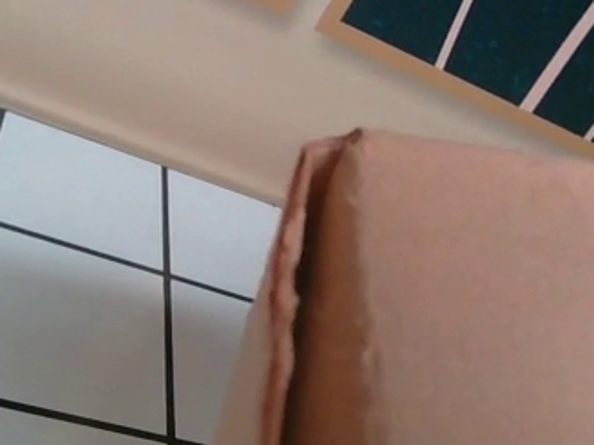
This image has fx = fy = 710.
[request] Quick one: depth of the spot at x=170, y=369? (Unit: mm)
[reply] 309mm
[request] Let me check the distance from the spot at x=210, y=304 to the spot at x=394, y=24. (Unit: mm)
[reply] 206mm
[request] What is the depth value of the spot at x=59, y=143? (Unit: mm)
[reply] 393mm
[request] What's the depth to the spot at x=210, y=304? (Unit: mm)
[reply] 356mm
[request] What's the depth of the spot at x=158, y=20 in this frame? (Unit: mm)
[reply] 414mm
